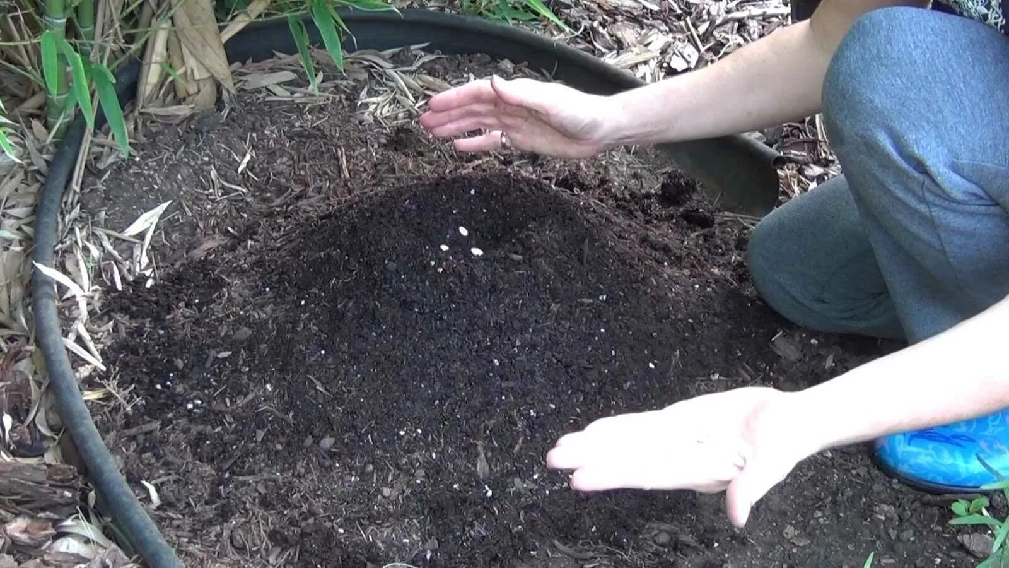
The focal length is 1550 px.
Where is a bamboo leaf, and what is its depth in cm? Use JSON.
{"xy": [111, 105], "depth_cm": 150.2}
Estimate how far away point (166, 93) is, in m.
1.691
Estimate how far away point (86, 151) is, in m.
1.603
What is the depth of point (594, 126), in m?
1.539
